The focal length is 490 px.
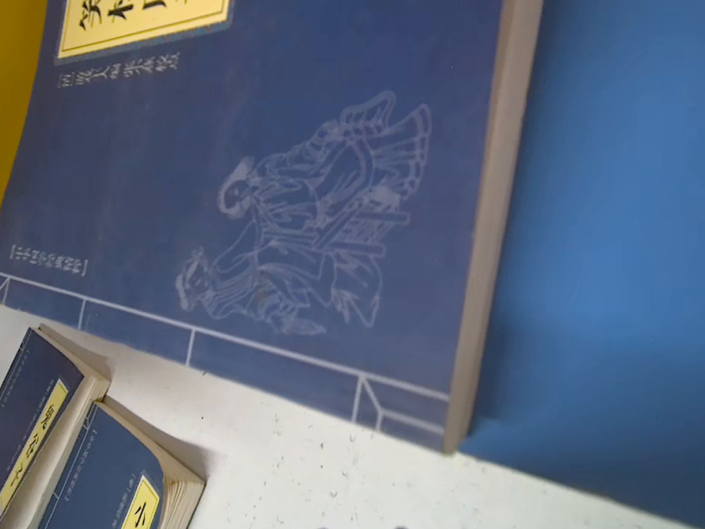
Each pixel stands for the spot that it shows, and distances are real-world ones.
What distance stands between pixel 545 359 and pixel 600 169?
0.040m

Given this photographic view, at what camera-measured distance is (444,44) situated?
93 millimetres

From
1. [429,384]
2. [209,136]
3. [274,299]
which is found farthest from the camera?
[209,136]

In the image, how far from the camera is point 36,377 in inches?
16.24

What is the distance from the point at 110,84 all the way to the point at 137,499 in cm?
25.8

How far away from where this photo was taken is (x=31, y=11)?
188 mm

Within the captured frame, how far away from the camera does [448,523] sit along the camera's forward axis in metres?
0.230

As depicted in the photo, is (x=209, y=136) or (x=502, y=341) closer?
(x=502, y=341)

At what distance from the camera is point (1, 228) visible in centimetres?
18.1

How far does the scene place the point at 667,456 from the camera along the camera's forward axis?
84mm

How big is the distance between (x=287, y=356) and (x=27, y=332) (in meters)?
0.447

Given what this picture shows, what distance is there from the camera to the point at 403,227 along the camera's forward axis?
0.092 metres

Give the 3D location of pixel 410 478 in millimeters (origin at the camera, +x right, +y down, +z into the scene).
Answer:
(30, 102, 245)

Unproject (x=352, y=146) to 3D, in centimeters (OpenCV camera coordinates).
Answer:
(0.0, -2.3, 10.2)

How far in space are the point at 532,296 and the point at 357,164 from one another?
0.046m

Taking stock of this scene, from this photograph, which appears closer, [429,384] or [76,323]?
[429,384]

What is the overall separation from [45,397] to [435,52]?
0.424 metres

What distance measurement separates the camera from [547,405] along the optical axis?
0.313 feet

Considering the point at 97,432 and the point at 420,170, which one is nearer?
the point at 420,170

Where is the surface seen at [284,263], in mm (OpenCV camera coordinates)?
(-15, 0, 107)

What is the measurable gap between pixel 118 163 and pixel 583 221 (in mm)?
129

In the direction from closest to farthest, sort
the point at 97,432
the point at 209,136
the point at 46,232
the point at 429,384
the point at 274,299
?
the point at 429,384 → the point at 274,299 → the point at 209,136 → the point at 46,232 → the point at 97,432

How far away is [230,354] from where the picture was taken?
0.110m
